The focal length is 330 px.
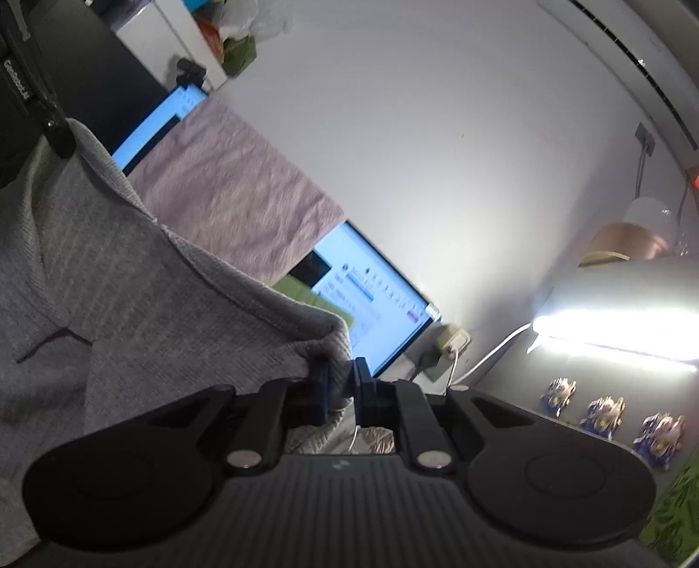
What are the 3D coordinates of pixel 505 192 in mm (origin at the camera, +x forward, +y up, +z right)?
(566, 190, 319)

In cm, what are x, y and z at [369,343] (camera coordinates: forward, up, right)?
(46.5, -7.8, 3.9)

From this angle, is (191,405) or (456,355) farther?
(456,355)

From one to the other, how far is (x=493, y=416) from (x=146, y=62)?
65.5cm

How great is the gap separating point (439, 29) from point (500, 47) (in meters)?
0.158

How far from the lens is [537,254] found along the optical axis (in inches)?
22.09

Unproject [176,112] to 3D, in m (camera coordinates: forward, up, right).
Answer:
(0.461, 0.310, -0.291)

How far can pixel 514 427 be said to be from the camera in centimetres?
6.4

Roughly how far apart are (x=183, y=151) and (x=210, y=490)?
0.530 metres

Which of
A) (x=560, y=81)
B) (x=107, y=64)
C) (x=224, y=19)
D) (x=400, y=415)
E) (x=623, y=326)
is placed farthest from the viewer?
(x=560, y=81)

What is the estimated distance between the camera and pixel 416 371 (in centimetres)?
54.4

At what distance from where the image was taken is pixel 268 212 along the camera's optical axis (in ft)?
1.489

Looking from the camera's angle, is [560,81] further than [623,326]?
Yes

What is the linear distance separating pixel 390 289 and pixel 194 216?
0.307m

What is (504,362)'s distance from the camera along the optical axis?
459 mm

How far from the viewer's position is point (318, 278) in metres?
0.464

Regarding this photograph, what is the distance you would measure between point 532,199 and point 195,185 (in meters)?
0.618

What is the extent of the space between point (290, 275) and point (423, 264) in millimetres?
239

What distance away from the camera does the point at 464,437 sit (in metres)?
0.071

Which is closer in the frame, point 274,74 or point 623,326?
point 623,326

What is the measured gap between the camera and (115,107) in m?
0.410

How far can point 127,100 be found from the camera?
1.392ft

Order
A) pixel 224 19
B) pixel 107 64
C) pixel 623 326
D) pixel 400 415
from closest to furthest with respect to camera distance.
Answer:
pixel 400 415 < pixel 623 326 < pixel 107 64 < pixel 224 19
